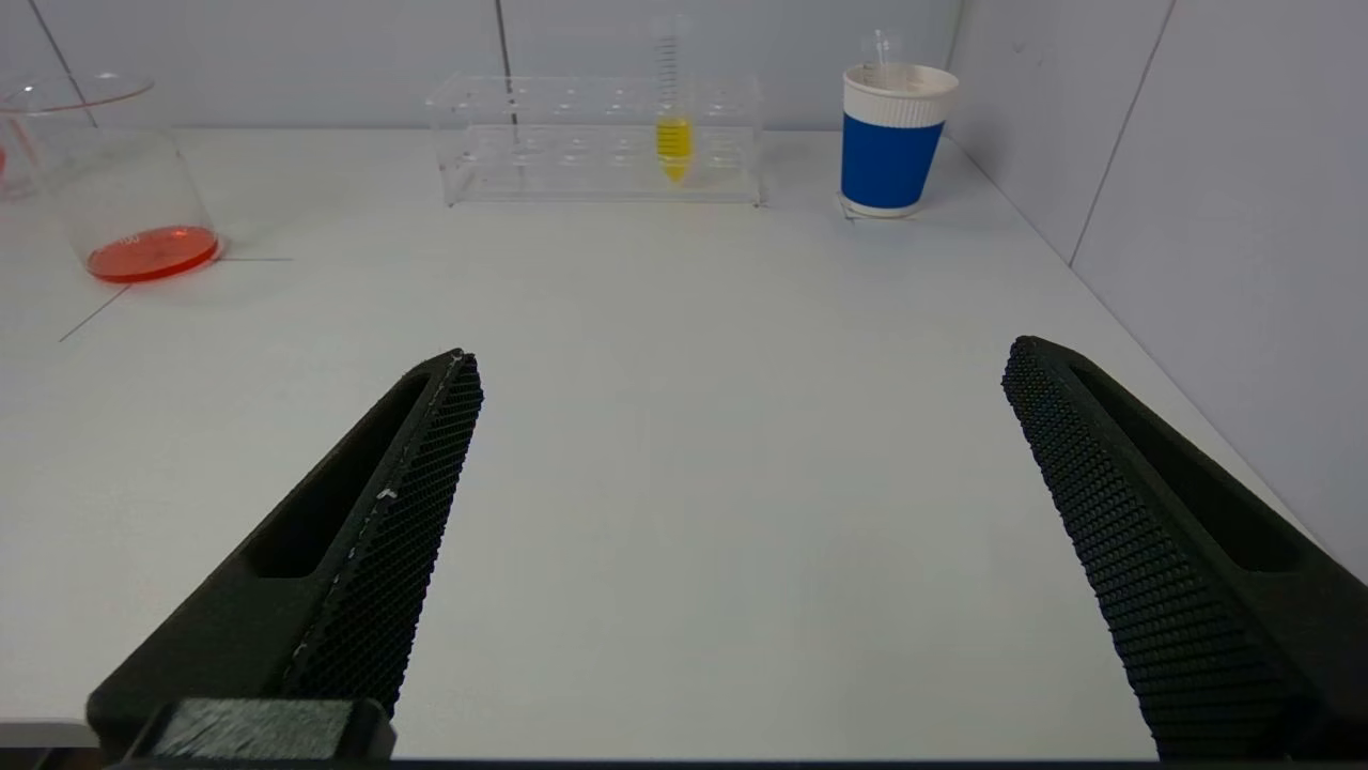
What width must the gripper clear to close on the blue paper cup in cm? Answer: 6.3
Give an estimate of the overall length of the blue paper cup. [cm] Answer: 11.0
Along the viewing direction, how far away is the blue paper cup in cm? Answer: 44.7
